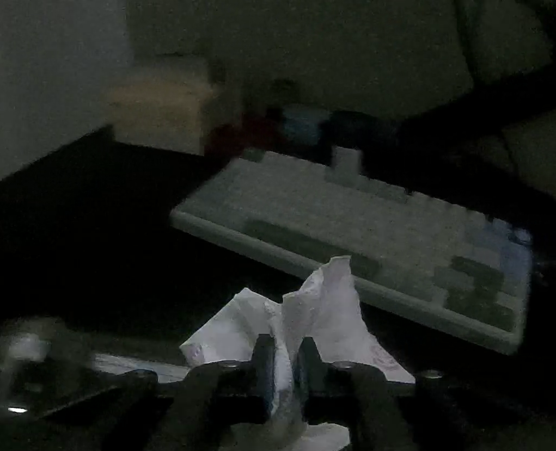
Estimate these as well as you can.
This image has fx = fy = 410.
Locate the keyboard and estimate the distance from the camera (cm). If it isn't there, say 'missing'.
(370, 244), 31.1 cm
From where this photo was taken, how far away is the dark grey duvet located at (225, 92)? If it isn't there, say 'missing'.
missing
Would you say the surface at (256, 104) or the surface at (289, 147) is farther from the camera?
The surface at (256, 104)
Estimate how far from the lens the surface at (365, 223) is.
32.9 cm
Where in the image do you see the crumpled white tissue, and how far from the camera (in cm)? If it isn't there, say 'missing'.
(321, 315), 13.4 cm
